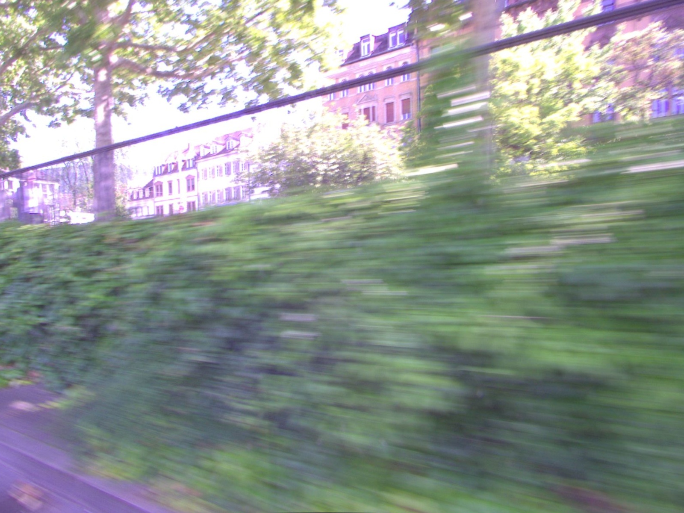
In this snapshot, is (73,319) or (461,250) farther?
(73,319)

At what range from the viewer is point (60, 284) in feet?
13.2

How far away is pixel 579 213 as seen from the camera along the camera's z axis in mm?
2181

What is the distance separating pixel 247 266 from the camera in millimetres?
2715

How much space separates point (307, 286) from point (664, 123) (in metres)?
2.06

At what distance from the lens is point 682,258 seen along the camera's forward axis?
1.89 m

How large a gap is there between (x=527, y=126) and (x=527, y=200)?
55 cm

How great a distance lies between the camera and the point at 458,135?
2.70 m

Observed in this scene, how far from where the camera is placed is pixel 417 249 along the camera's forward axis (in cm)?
220

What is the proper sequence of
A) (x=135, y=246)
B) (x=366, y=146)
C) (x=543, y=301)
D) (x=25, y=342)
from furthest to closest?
(x=25, y=342)
(x=135, y=246)
(x=366, y=146)
(x=543, y=301)

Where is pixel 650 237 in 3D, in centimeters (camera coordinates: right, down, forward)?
(139, -8, 197)

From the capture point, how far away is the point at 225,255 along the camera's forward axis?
2.86 m

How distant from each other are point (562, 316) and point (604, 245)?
1.24 feet

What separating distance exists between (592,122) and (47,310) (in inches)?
200

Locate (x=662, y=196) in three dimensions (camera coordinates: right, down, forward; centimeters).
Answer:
(142, -26, 194)

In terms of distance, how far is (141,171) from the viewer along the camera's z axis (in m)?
4.33

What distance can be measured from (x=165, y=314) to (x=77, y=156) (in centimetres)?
277

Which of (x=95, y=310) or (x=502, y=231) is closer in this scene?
(x=502, y=231)

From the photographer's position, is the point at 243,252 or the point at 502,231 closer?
the point at 502,231

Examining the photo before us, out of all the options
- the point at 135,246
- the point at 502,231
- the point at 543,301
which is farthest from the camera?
the point at 135,246

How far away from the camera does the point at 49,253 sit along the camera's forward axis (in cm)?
407

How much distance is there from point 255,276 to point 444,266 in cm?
119

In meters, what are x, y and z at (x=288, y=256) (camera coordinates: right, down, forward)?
(-0.34, 0.00, 2.62)
